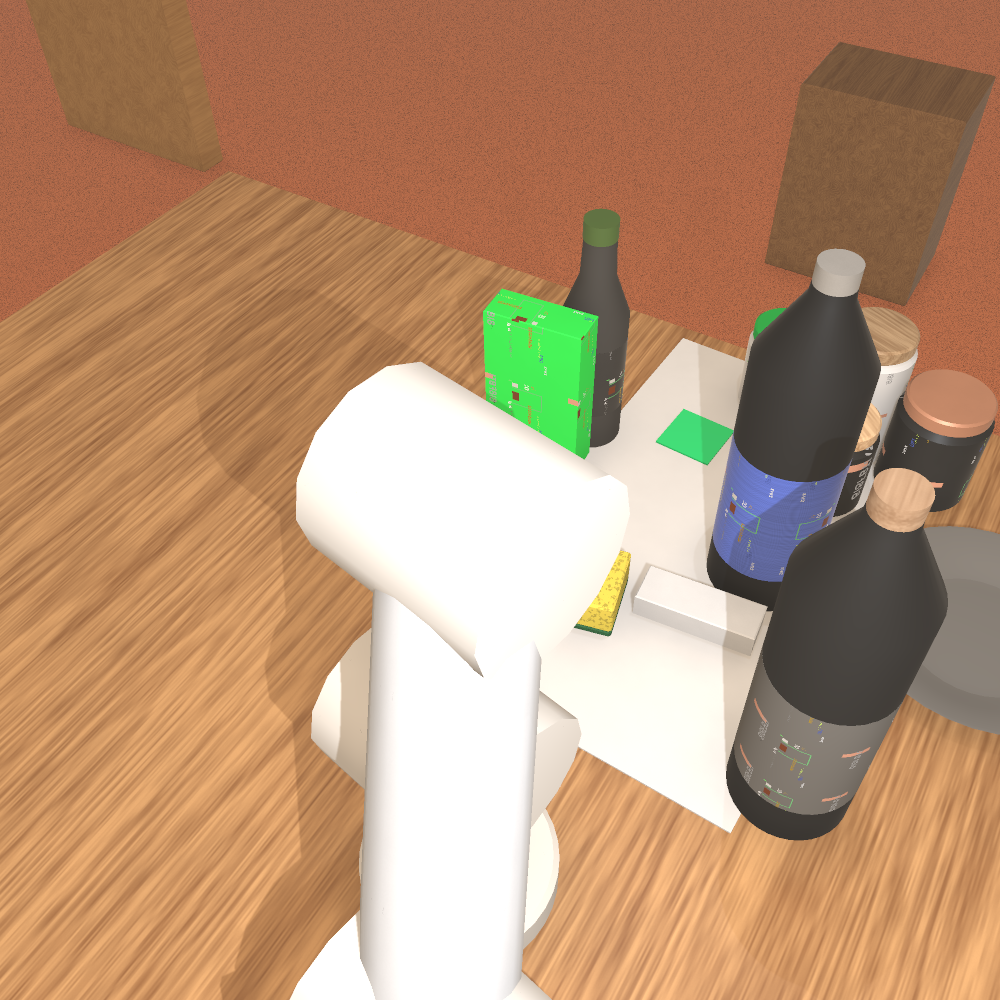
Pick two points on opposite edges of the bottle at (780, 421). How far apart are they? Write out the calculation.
Physical size ≈ 8.4 cm
Edges: (739, 407), (855, 446)
Size in pixels = sqrt((855 - 739)^2 + (446 - 407)^2) = 122 px
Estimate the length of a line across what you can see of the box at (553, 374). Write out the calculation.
Physical size ≈ 9.7 cm
Edges: (485, 370), (593, 377)
Size in pixels = sqrt((593 - 485)^2 + (377 - 370)^2) = 108 px
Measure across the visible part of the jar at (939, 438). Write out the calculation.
Physical size ≈ 7.9 cm
Edges: (892, 416), (980, 457)
Size in pixels = sqrt((980 - 892)^2 + (457 - 416)^2) = 97 px
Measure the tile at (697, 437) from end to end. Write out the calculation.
Physical size ≈ 5.3 cm
Edges: (669, 425), (720, 447)
Size in pixels = sqrt((720 - 669)^2 + (447 - 425)^2) = 56 px
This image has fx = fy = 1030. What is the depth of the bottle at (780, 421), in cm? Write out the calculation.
Depth = focal length * physical size / size in pixels = 1030 * 8.4 / 122 = 70.9 cm
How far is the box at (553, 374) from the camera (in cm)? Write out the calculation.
Depth = focal length * physical size / size in pixels = 1030 * 9.7 / 108 = 92.5 cm
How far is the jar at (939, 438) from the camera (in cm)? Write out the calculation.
Depth = focal length * physical size / size in pixels = 1030 * 7.9 / 97 = 83.9 cm
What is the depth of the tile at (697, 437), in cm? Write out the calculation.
Depth = focal length * physical size / size in pixels = 1030 * 5.3 / 56 = 97.5 cm
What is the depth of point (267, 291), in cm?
116.6
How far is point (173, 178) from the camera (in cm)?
307.3
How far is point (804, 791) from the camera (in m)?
0.664
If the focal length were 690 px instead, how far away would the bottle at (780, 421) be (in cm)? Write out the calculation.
Depth = focal length * physical size / size in pixels = 690 * 8.4 / 122 = 47.5 cm
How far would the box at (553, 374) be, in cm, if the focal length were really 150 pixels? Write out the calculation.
Depth = focal length * physical size / size in pixels = 150 * 9.7 / 108 = 13.5 cm
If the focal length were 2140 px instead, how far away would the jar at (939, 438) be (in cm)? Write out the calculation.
Depth = focal length * physical size / size in pixels = 2140 * 7.9 / 97 = 174.3 cm
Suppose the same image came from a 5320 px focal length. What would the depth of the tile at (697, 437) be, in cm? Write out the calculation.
Depth = focal length * physical size / size in pixels = 5320 * 5.3 / 56 = 503.5 cm
